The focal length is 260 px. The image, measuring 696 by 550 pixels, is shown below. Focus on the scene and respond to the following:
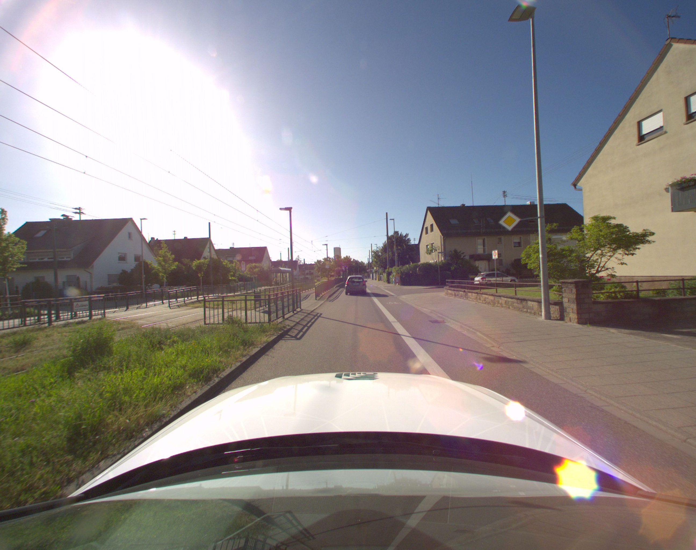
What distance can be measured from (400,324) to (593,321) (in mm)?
4833

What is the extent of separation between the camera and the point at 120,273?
1183 inches

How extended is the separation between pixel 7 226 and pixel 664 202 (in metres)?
34.9

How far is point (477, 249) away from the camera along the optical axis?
32626mm

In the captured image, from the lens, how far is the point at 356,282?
1967 centimetres

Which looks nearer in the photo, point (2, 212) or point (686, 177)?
point (686, 177)

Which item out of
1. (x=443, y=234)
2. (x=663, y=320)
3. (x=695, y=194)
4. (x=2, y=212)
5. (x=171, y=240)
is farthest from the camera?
(x=171, y=240)

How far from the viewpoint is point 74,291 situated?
25353 millimetres

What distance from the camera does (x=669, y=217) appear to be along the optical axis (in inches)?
461

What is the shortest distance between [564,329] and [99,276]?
131ft

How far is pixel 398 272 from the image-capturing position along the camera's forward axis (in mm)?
33126

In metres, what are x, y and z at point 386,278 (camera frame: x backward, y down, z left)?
(-39.93, 0.77, -5.22)

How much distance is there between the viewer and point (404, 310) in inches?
437

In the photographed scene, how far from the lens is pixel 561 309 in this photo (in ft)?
23.3

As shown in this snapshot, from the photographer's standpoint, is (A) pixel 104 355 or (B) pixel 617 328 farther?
(B) pixel 617 328

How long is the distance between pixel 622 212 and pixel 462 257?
62.3ft

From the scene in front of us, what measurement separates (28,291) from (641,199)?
147 feet

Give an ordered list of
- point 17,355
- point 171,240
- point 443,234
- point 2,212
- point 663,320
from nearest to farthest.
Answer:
point 17,355 < point 663,320 < point 2,212 < point 443,234 < point 171,240

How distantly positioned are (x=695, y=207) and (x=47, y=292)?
157ft

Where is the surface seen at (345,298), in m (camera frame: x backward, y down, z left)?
(-17.28, 1.65, 0.50)

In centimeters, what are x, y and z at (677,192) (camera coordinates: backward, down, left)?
(-1069, -328, -1331)

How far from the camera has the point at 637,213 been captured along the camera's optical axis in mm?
12905

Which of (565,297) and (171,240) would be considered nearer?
(565,297)
